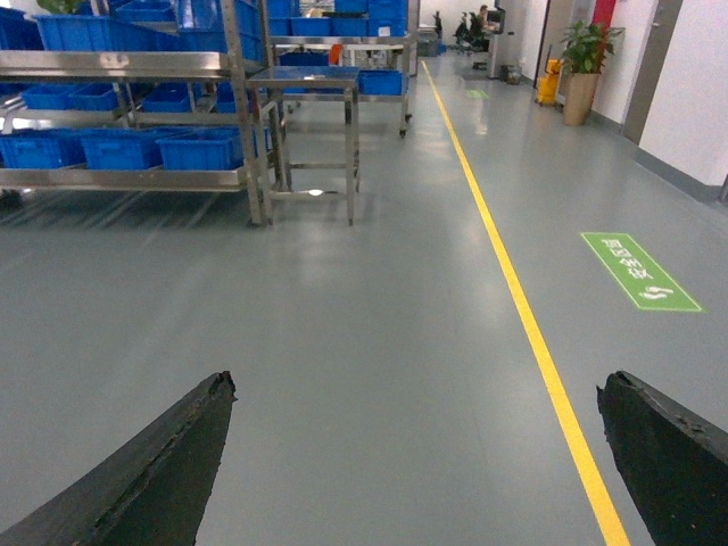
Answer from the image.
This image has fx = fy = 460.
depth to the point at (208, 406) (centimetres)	8
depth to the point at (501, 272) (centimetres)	214
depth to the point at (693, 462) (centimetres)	8
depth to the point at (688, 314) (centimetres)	187
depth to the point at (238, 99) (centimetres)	220
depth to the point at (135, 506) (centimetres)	6
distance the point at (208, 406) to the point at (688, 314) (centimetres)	224
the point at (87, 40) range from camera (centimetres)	205
